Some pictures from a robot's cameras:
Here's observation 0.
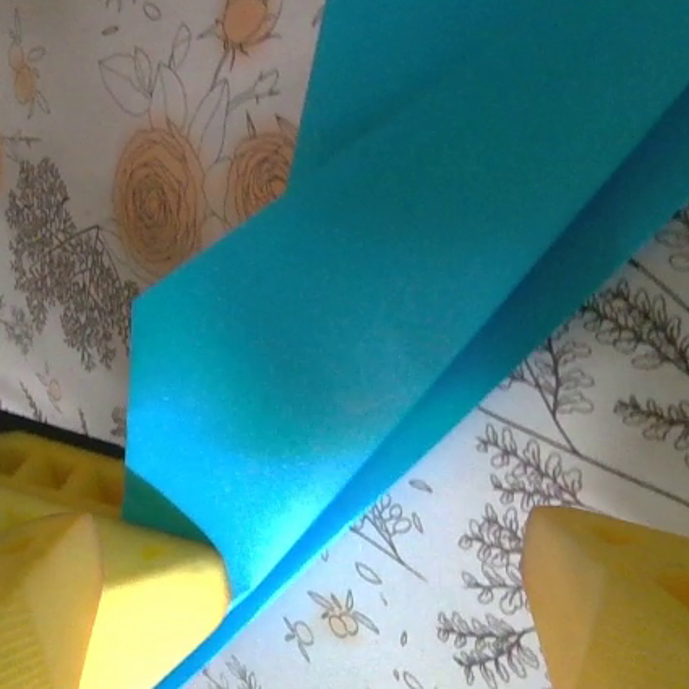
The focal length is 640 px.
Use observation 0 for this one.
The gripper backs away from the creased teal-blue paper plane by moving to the left.
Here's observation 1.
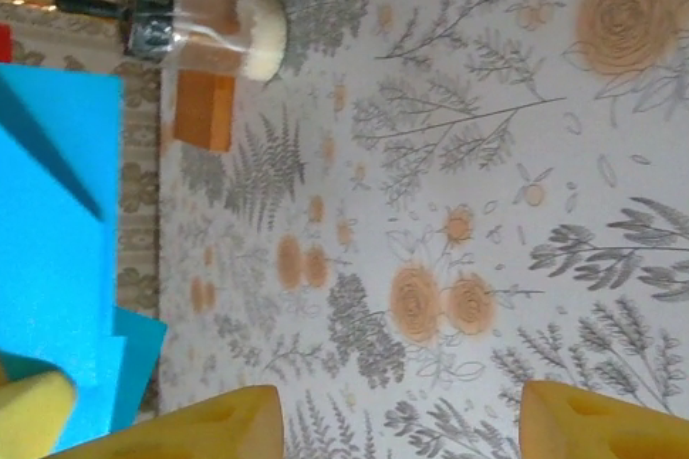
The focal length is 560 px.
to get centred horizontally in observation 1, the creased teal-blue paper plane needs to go right.
